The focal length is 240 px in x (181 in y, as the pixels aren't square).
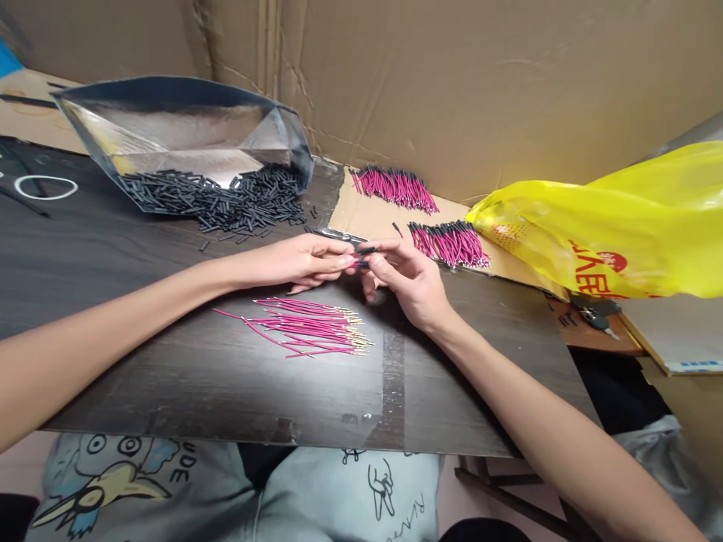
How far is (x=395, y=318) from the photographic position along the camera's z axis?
28.5cm

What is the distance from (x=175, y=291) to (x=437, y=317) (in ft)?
0.731

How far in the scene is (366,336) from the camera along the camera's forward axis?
25.5cm

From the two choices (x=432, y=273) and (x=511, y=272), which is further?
(x=511, y=272)

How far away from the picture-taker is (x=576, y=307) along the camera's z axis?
434 millimetres

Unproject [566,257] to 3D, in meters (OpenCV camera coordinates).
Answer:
(0.309, -0.027, 0.370)

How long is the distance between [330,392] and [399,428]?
0.075 meters

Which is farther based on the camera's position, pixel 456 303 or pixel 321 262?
pixel 456 303

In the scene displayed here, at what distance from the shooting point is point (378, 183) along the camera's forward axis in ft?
1.348

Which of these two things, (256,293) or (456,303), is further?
(456,303)

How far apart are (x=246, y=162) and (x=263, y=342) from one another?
12.39 inches

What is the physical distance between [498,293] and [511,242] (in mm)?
120

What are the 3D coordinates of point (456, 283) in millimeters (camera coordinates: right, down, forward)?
(139, 24, 356)

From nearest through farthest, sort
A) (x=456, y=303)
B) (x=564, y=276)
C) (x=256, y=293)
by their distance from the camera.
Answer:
(x=256, y=293), (x=456, y=303), (x=564, y=276)

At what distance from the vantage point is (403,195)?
1.343ft

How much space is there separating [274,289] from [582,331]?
1.596ft

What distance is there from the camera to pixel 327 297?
272 mm

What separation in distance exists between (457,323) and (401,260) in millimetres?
102

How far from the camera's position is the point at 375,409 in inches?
8.60

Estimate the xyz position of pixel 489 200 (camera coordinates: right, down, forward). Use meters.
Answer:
(0.237, -0.173, 0.448)

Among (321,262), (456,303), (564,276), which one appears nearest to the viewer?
(321,262)

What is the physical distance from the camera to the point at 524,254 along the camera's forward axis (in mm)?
399

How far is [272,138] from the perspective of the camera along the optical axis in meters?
0.312
